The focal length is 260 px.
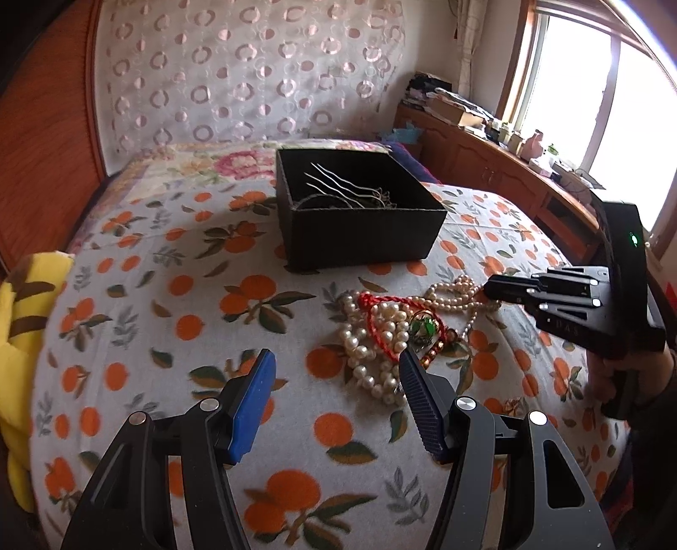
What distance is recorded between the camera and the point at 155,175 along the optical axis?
771 millimetres

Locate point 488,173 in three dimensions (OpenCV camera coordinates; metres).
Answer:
(0.890, -0.683, 1.253)

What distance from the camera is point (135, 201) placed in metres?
0.25

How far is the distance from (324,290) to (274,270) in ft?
0.14

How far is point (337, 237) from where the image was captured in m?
0.18

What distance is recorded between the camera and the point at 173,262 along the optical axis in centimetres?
19.0

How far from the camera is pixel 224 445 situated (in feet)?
0.20

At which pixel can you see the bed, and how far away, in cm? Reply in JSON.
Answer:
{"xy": [127, 296], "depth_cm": 15.9}

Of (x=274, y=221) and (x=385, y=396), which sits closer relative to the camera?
(x=385, y=396)

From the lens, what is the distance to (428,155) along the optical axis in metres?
1.68

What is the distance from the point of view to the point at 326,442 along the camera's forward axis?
123 mm

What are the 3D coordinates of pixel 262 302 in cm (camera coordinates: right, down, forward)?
(-5.3, 1.0, 17.8)

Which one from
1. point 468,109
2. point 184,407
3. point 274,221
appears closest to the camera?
point 184,407

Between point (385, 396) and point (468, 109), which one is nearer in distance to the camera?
point (385, 396)

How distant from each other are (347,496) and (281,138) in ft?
7.13

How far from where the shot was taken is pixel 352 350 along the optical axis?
153 mm

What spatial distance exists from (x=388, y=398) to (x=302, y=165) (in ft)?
0.76

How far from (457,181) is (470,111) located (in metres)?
0.53
